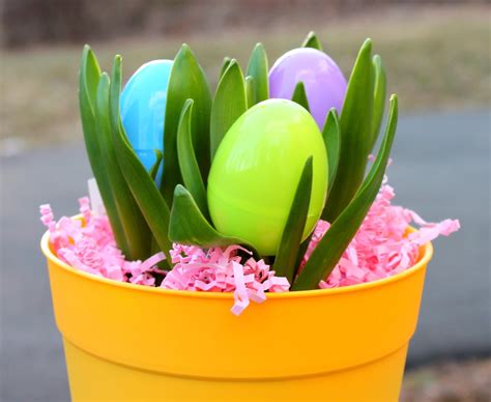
Let me know the depth of the purple plastic egg at (312, 78). Roughly is fine.
Answer:
488 mm or so.
Give the depth of the plastic easter egg at (265, 172) relative to the camera. Roughly is fine.
Answer:
I'd say 423 mm.
From this vantage point, how far off is the blue plastic egg at (146, 110)? Roughly is fine.
Answer:
The camera is 479 mm from the blue plastic egg at (146, 110).
Under 290 mm from the camera, the surface at (112, 322)? Yes or no?
Answer:
no
At what distance from the camera does the green leaf at (138, 176) appear? Roughly is fine.
Answer:
The depth is 440 mm.
Taking depth into account, what's the distance between the blue plastic egg at (146, 110) and the plastic easter egg at (265, 172)? Roughly is fine.
Answer:
That's roughly 79 mm.
